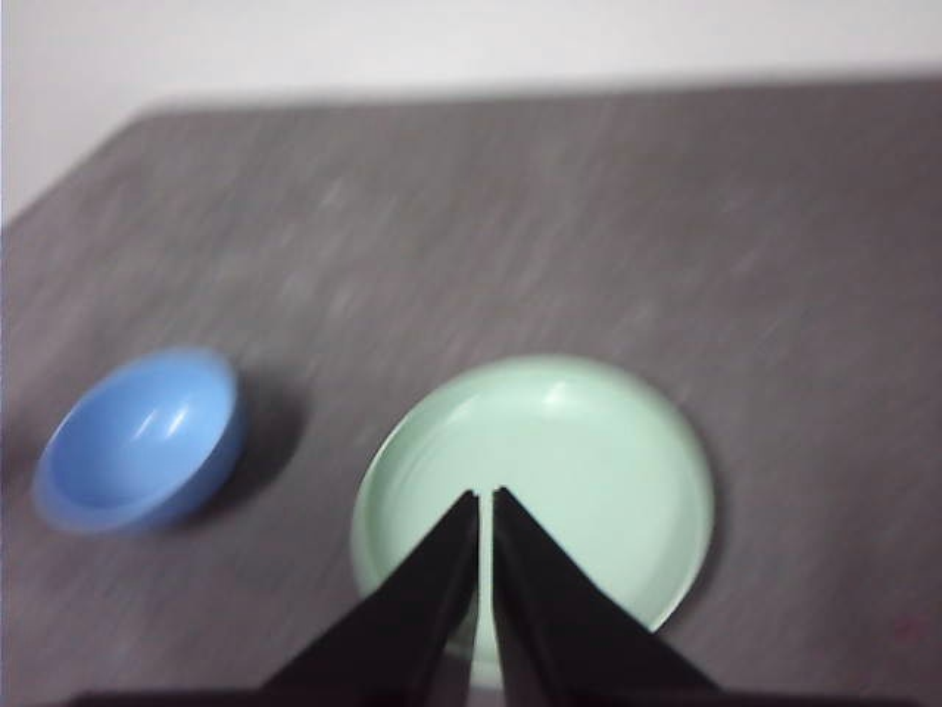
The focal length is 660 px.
does the green plate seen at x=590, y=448 fall within 68 cm of gripper tips
(A) Yes
(B) No
A

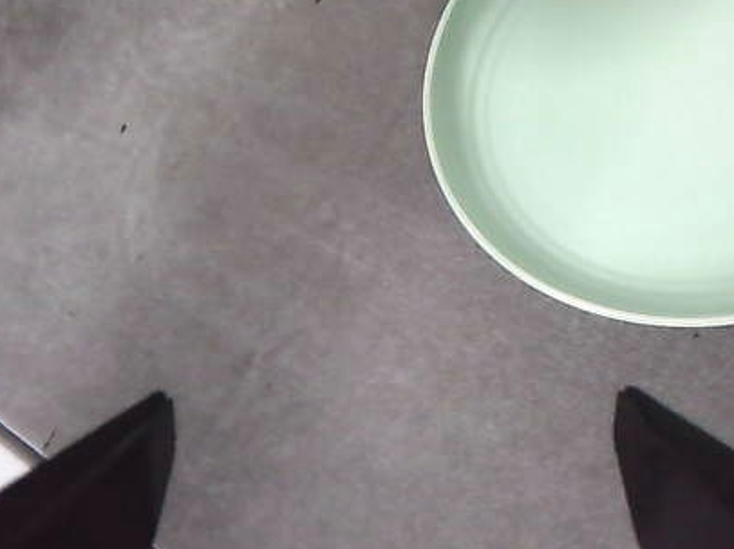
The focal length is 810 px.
does the green plate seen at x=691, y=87 fall within 20 cm of gripper tips
(A) Yes
(B) No
B

